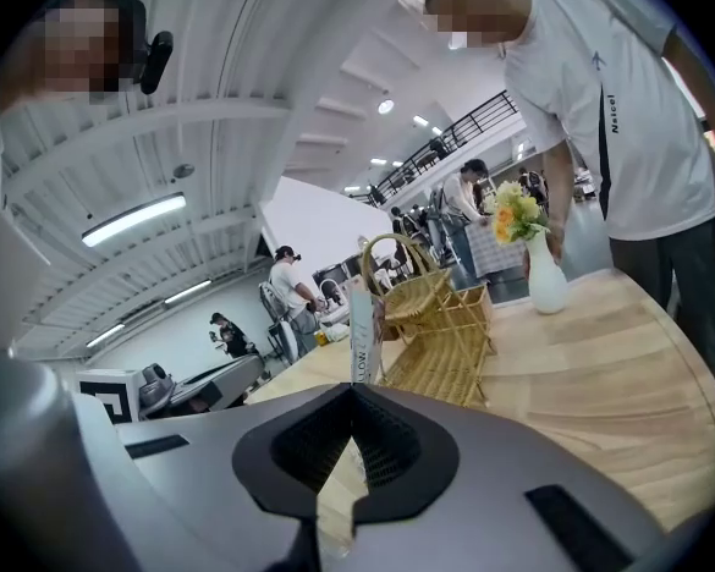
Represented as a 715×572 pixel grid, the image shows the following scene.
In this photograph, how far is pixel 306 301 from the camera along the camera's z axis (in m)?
1.828

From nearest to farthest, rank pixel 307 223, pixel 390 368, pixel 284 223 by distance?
pixel 390 368
pixel 284 223
pixel 307 223

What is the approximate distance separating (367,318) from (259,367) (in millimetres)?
140

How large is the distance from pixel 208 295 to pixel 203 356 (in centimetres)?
157.1

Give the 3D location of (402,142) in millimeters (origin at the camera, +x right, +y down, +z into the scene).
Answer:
(1461, -4653, 5080)

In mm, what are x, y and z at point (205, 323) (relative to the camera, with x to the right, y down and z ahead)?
(-3873, 926, 3890)

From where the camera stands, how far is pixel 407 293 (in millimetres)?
443

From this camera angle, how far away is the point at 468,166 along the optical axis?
1.437 m

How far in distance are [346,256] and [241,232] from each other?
2.174 metres

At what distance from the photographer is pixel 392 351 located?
618mm

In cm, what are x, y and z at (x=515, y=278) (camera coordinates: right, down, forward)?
(159.1, -9.2, 154.5)

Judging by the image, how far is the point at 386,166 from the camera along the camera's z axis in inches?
231.82

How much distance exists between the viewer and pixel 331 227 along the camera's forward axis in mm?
3629

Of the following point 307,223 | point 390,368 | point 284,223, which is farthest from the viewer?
point 307,223

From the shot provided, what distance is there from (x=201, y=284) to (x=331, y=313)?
3.939m

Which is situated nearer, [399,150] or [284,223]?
[284,223]

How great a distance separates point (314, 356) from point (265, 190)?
2297 mm

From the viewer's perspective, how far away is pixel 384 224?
507.4 cm

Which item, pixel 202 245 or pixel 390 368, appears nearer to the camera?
pixel 390 368

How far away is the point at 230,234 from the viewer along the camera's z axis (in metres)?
3.079

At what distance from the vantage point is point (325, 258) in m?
3.170

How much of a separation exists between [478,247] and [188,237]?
12.235 ft

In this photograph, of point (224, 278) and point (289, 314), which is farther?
point (224, 278)
